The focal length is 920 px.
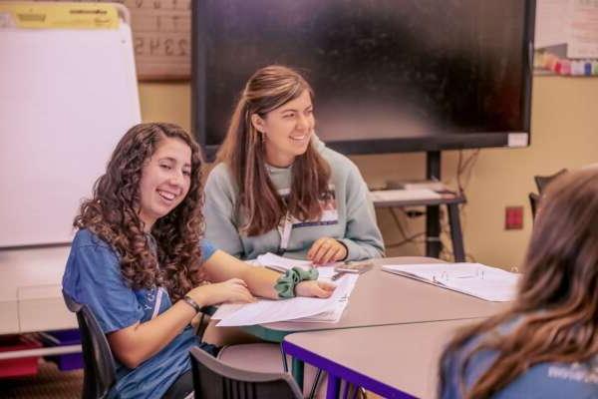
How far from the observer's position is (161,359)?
2.04m

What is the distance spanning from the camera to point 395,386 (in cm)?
157

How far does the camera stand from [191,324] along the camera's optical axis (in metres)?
2.22

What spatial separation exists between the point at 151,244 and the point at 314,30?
1988mm

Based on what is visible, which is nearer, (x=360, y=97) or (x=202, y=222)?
(x=202, y=222)

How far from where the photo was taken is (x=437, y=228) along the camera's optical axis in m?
4.36

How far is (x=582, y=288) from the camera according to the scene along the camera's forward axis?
109 centimetres

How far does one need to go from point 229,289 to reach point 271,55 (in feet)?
6.11

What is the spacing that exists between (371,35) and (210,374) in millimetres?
2807

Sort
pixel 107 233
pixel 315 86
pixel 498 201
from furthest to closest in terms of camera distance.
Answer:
pixel 498 201 > pixel 315 86 > pixel 107 233

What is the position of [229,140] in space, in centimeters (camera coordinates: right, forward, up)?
(-21, 285, 18)

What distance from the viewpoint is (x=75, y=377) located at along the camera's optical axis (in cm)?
368

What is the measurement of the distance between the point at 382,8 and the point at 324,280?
2.07m

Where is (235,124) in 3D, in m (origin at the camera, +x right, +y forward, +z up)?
(-0.20, 2.84, 0.23)

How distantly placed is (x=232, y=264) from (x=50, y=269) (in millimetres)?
1161

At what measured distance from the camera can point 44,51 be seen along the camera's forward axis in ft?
11.1

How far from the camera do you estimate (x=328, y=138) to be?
4.02m

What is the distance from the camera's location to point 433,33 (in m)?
4.13

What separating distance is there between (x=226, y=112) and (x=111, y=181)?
171 centimetres

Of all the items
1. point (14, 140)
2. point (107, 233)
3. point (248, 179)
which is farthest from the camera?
point (14, 140)

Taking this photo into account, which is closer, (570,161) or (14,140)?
(14,140)

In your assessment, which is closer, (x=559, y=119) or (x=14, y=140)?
(x=14, y=140)

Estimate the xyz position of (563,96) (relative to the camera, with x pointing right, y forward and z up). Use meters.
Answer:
(1.38, 4.80, 0.54)
